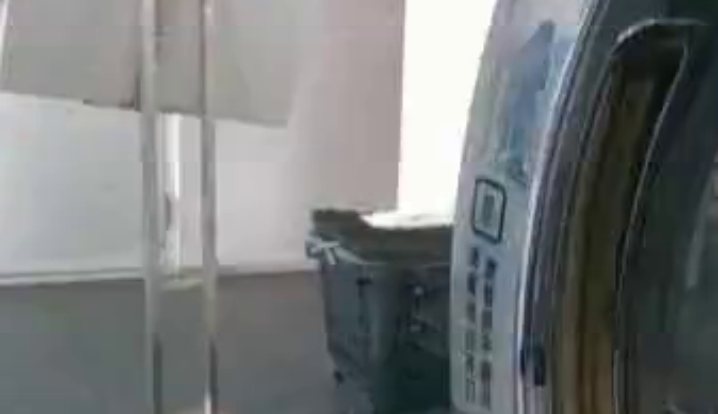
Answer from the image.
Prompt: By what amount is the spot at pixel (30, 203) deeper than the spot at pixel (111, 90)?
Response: Around 5.3 feet deeper.

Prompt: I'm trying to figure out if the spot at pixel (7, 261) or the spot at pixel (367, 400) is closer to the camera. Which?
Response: The spot at pixel (367, 400) is the nearer one.

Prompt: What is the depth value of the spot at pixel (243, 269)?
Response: The depth is 10.6 feet.

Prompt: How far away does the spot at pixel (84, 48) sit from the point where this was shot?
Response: It's roughly 4.2 feet from the lens.

